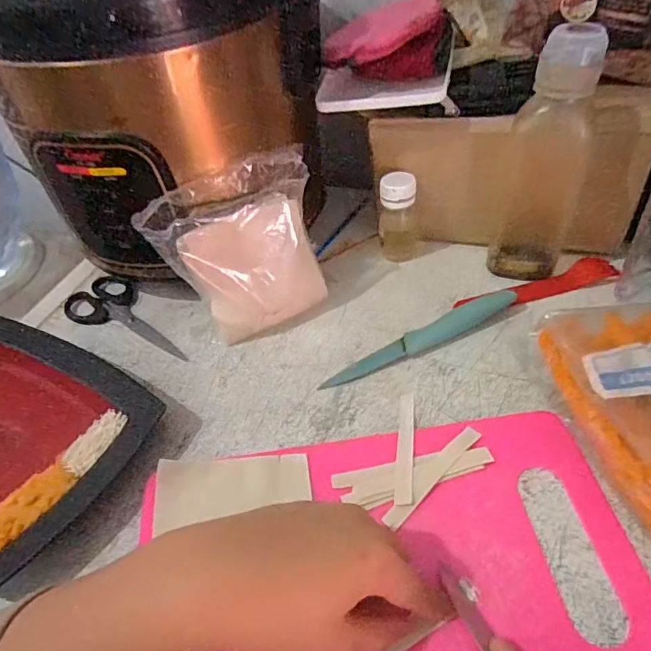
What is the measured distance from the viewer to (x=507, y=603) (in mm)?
250

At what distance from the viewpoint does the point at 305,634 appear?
7.69 inches

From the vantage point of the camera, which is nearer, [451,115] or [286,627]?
[286,627]

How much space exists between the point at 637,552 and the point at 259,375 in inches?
11.18

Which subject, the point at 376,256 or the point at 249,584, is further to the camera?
the point at 376,256

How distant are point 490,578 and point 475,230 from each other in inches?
12.02

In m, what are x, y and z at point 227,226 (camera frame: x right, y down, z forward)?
(-0.073, -0.072, 0.377)

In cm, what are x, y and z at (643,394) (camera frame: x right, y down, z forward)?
(19.2, 4.2, 28.3)

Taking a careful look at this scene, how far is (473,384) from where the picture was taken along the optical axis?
1.199 ft

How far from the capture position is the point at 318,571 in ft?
0.655

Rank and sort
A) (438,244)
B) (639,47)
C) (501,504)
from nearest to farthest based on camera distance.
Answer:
(501,504) < (639,47) < (438,244)

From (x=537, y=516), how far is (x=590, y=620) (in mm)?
61

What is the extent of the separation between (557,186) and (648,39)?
0.114m

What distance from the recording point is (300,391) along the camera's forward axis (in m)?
0.376

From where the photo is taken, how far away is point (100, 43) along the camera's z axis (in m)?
0.361

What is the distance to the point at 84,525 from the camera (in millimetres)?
300

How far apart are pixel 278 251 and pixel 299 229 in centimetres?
2.7

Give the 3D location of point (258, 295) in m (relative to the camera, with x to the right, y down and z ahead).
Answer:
(-0.054, -0.022, 0.404)

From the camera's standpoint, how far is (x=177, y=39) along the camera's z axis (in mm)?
379

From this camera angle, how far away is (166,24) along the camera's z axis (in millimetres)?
375

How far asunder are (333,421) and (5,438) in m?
0.241

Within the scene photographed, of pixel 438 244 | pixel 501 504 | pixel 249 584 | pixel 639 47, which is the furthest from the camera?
pixel 438 244
